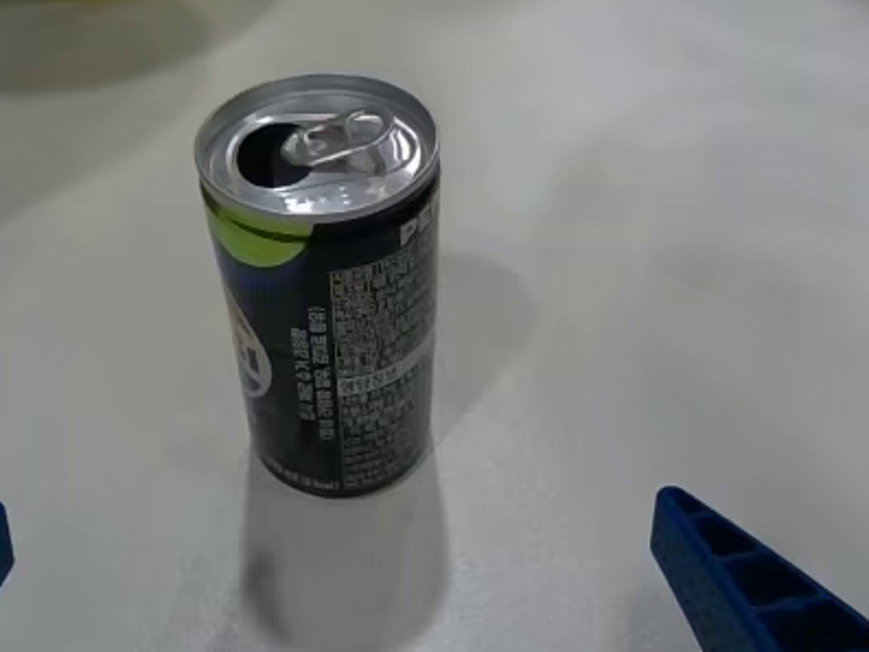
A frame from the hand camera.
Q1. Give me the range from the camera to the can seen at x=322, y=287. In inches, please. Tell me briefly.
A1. From the lens, the can seen at x=322, y=287 is about 7.1 inches away.

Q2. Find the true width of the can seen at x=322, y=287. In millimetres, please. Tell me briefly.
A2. In reality, the can seen at x=322, y=287 is 49 millimetres wide.

